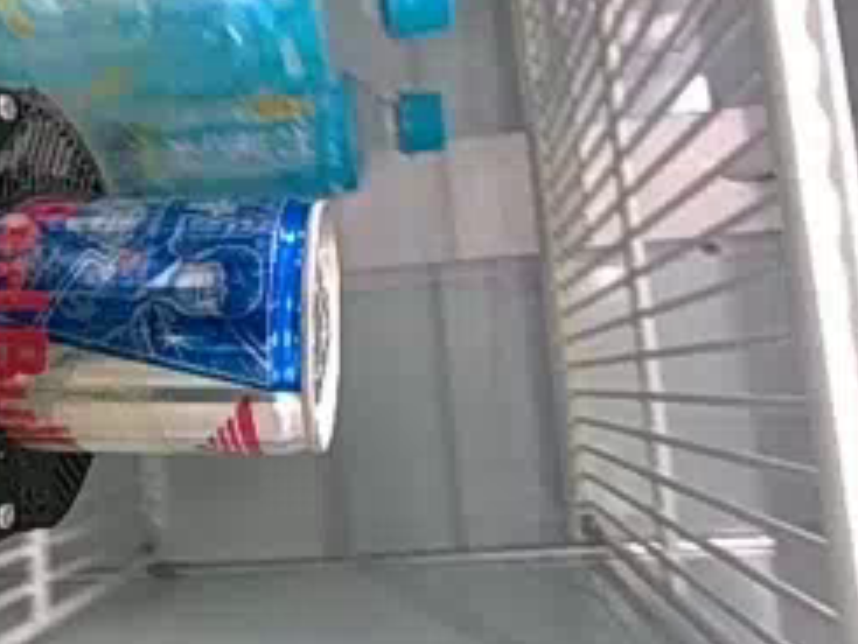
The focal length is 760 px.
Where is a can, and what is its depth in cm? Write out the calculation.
Pixel: (124, 320)
Endpoints: (22, 211), (22, 439)
Span in the image = 439 - 211 = 228 px
Actual span ≈ 4.4 cm
Depth = focal length * actual span / span in the image = 760 * 4.4 / 228 = 14.7 cm
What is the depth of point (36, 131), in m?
0.154
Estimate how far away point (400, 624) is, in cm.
35.3
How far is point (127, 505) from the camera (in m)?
0.485
